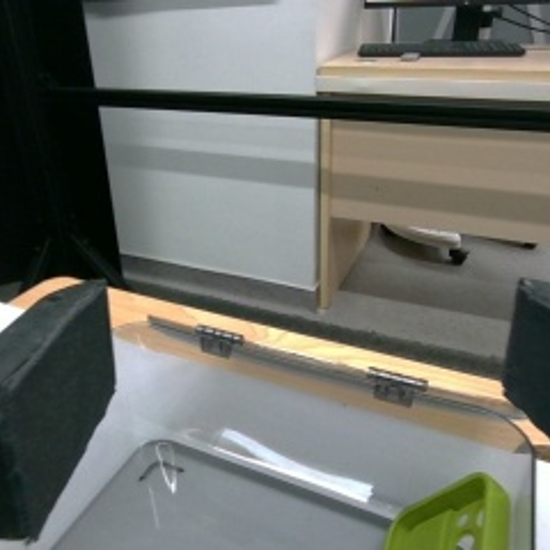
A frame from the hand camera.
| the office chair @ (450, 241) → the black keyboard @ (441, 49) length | 718 mm |
